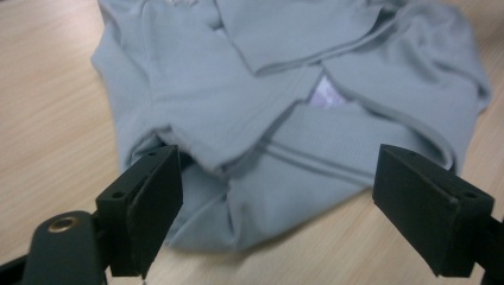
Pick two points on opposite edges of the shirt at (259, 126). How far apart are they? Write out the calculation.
Actual span ≈ 22.7 cm
Endpoints: (115, 126), (473, 126)
Span in pixels = 473 - 115 = 358 px
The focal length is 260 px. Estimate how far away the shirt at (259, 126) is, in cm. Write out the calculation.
Distance from the camera = focal length * actual span / span in pixels = 260 * 22.7 / 358 = 16.5 cm
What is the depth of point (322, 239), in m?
0.133
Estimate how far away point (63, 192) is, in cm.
15.3
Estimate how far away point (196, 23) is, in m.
0.238
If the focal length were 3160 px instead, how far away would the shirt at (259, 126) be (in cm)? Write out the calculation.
Distance from the camera = focal length * actual span / span in pixels = 3160 * 22.7 / 358 = 200.4 cm
